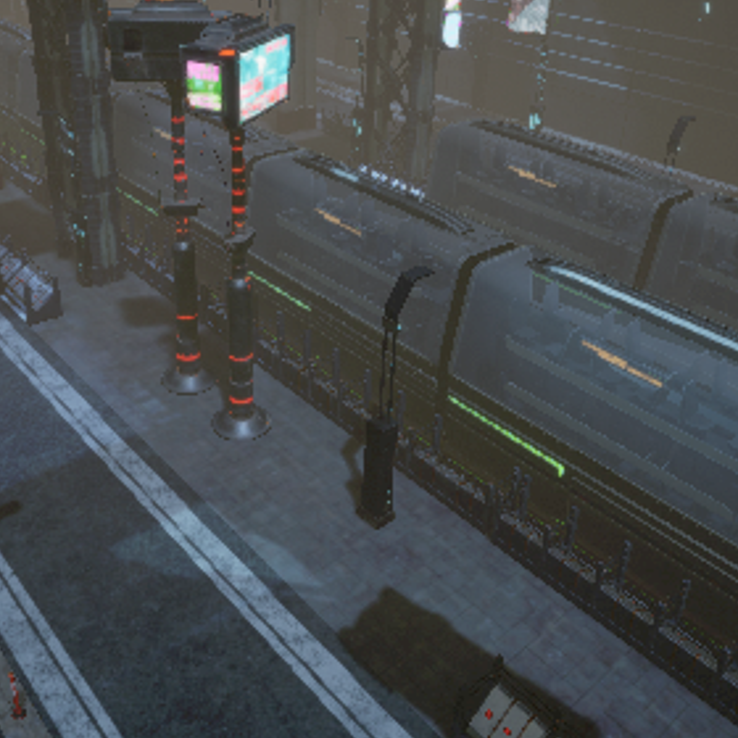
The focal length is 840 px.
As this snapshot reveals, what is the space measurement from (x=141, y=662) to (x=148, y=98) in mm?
20579

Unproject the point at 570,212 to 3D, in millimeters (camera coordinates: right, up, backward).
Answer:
(6164, 4905, -25358)

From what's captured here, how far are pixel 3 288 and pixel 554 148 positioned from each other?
17212 mm

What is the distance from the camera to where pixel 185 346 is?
849 inches

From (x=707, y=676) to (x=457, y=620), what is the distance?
4313 millimetres

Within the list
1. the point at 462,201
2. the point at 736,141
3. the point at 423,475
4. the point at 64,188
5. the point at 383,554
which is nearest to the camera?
the point at 383,554

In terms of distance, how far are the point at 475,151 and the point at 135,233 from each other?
12660mm

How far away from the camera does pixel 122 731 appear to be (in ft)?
46.4

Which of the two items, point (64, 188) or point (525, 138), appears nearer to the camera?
point (525, 138)

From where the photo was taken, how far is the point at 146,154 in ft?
98.6

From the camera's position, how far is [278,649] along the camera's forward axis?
15.6 meters

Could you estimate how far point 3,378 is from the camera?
22019 millimetres

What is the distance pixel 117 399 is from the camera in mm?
21520

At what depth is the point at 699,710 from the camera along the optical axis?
15047 mm

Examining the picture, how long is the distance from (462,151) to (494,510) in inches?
556

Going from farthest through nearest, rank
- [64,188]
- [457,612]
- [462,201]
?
[462,201] → [64,188] → [457,612]

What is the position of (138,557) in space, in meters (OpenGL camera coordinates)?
(-4.54, -3.59, -17.18)

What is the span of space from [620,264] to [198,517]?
15.2m

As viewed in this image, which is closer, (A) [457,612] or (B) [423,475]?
(A) [457,612]

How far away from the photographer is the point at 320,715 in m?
14.6

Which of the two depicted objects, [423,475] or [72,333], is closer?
[423,475]

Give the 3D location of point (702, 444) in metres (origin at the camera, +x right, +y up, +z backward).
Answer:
(5.96, -1.24, -15.38)

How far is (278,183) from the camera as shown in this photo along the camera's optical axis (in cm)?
2411
